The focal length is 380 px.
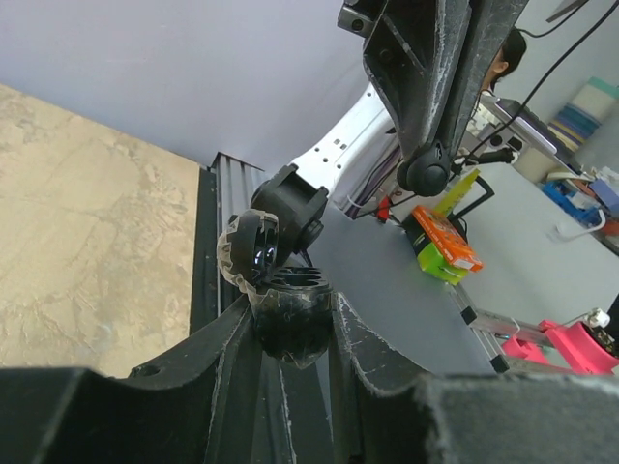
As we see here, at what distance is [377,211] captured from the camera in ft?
2.978

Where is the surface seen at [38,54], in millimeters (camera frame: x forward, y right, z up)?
(554, -412, 268)

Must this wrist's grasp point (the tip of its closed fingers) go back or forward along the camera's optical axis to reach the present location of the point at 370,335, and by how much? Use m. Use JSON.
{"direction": "back", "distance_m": 0.053}

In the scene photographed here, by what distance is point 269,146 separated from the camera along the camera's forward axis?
0.731 metres

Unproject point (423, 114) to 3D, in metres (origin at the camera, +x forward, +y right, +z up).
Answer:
(0.146, 0.042, 0.047)

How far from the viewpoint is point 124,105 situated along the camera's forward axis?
62.4cm

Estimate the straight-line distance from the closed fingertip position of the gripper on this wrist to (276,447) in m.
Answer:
0.268

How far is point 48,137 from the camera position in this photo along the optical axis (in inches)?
19.79

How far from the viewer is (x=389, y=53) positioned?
18.6 cm

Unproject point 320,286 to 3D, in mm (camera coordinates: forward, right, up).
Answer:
(123, 2, -17)

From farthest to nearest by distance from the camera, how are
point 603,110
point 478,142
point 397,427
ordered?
point 603,110, point 478,142, point 397,427

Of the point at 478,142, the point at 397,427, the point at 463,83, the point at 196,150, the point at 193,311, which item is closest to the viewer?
the point at 397,427

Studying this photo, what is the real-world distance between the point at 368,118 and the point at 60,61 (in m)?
0.478

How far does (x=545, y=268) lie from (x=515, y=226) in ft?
1.190

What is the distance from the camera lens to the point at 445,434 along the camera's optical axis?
0.100 ft

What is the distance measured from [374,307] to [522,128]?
1.206ft

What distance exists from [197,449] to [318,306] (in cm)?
5.9

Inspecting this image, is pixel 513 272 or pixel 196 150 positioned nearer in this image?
pixel 196 150

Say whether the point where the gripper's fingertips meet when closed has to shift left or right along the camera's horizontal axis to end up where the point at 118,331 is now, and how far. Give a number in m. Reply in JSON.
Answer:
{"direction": "left", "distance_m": 0.179}

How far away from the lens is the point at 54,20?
1.756 feet

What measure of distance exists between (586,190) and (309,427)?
2520 mm

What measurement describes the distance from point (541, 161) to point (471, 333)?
7.445ft

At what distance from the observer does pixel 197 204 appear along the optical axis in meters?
0.575

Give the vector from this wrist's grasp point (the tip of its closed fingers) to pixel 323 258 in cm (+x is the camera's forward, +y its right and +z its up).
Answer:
(49.4, 2.1, -1.6)

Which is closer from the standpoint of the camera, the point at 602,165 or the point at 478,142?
the point at 478,142

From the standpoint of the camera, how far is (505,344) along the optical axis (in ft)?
2.542

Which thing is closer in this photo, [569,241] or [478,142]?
[478,142]
